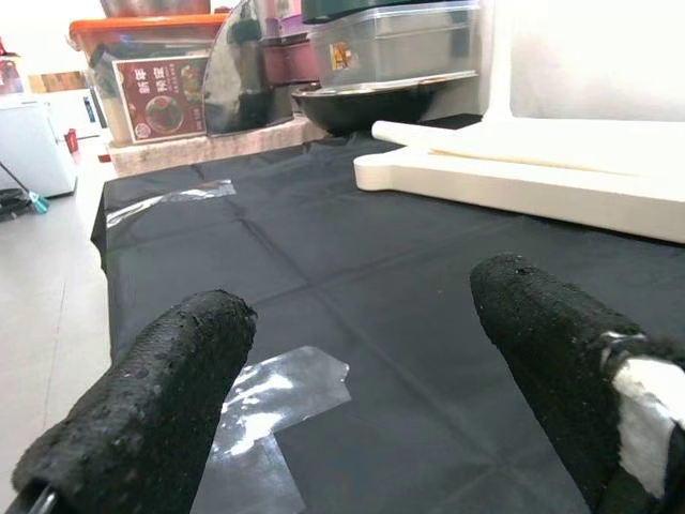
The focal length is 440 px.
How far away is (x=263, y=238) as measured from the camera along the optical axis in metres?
0.447

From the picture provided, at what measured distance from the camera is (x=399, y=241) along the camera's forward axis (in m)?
0.413

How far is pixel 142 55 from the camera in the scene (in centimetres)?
104.1

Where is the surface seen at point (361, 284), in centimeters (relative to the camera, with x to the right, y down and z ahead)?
(0.9, 2.0, 34.5)

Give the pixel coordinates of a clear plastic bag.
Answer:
[272,391]

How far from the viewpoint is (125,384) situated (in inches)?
2.48

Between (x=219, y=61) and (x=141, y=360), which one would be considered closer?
(x=141, y=360)

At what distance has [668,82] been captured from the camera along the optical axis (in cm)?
69.5

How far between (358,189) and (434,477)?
1.412ft

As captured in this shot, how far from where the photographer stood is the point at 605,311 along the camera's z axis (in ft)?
0.232

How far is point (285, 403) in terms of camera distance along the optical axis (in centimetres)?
23.3

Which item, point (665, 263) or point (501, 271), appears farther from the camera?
point (665, 263)

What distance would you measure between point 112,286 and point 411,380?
0.276m

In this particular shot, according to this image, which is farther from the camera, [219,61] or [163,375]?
[219,61]

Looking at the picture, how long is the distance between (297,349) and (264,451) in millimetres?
77

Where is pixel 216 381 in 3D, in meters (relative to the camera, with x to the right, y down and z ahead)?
(-0.025, 0.023, 0.083)

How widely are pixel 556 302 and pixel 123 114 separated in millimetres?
1216

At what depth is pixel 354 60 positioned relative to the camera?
93.7 cm
